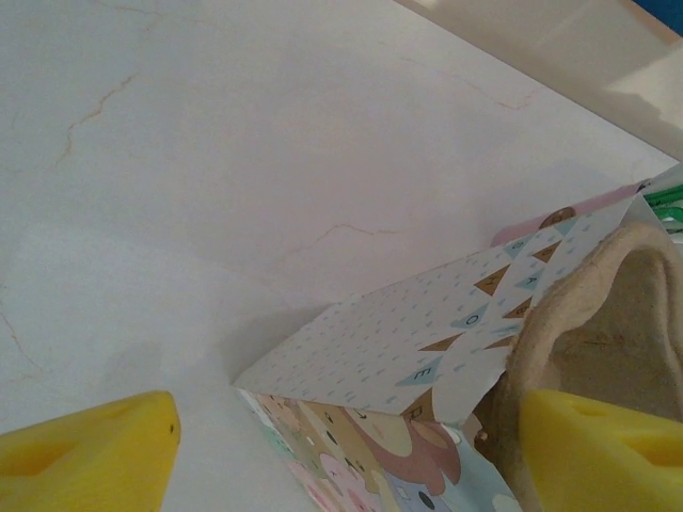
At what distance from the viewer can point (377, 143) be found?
16.96 inches

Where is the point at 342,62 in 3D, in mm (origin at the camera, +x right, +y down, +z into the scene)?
(0, -200, 434)

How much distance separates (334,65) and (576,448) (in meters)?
0.426

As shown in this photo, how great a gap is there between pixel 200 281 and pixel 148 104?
152 millimetres

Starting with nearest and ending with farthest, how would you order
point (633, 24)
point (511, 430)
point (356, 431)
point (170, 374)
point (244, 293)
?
point (511, 430) < point (356, 431) < point (170, 374) < point (244, 293) < point (633, 24)

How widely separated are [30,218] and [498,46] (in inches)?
21.82

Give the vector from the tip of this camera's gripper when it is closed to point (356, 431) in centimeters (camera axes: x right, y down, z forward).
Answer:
(0.3, 2.4, 4.5)

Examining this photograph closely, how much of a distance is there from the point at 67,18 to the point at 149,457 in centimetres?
37.8

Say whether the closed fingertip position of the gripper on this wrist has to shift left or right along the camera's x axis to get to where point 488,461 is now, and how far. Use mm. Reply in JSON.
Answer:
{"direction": "right", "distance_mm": 30}

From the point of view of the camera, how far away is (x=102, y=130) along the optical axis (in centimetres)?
32.1

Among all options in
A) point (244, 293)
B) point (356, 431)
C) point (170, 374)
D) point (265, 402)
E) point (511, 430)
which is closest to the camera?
point (511, 430)

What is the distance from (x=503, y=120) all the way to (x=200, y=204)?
0.388 metres

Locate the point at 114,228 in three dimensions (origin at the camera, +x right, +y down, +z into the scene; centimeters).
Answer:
(-16.9, -2.0, 31.0)

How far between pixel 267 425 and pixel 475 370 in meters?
0.218

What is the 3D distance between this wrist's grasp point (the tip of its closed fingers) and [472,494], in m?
0.037

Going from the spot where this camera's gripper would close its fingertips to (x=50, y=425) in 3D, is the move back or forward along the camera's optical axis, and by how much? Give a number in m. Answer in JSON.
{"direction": "back", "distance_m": 0.019}

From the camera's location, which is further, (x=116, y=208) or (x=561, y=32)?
(x=561, y=32)

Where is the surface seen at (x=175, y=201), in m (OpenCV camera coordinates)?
(-0.132, -0.043, 0.333)

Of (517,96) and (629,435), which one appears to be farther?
(517,96)

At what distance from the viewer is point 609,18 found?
1.609 feet

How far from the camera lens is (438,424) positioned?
9.3 centimetres

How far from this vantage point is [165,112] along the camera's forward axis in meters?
0.345

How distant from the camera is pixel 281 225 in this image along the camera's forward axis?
0.367 m

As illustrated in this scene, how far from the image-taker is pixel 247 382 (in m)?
0.290

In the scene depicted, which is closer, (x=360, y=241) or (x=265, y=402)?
(x=265, y=402)

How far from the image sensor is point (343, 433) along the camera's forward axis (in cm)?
15.3

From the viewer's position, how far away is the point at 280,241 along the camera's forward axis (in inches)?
14.33
